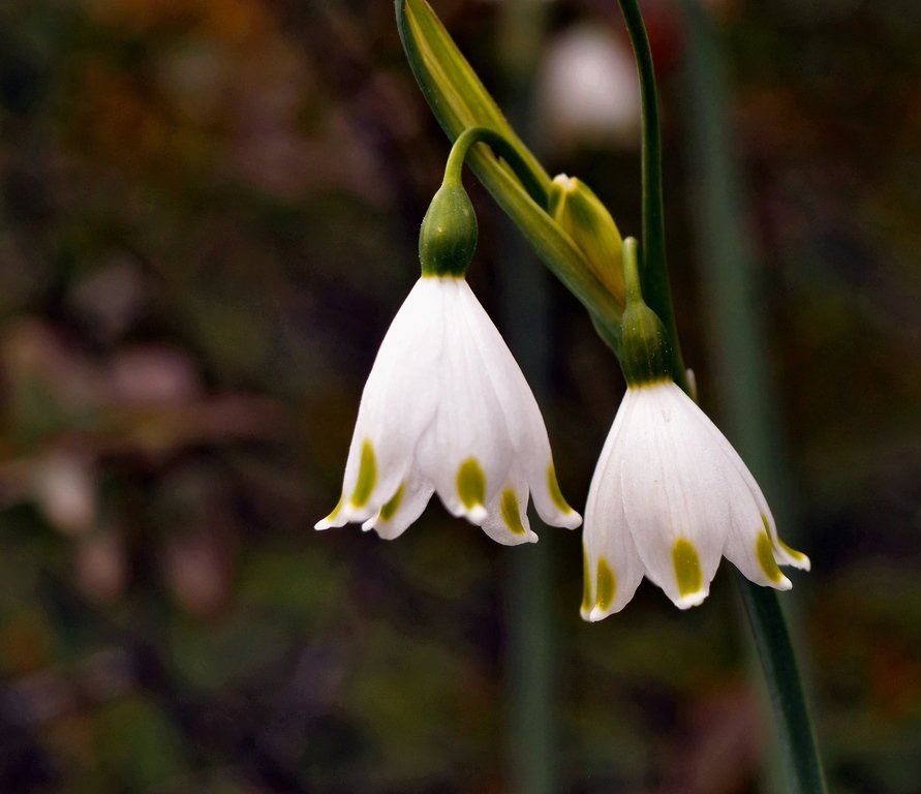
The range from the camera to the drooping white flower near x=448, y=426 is 0.140m.
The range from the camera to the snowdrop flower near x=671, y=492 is 0.142m.
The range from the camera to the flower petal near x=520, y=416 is 0.141m.
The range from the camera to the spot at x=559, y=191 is 0.155m.
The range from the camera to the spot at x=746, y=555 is 0.140m.
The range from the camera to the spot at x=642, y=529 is 0.142m.
